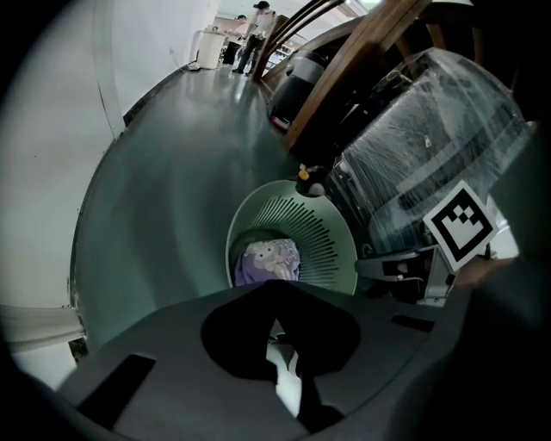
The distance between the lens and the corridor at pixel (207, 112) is 78.1 cm.
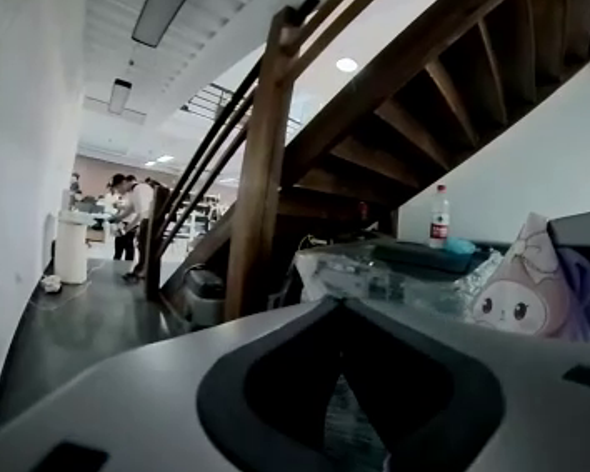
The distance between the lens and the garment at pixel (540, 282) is 14.9 cm.
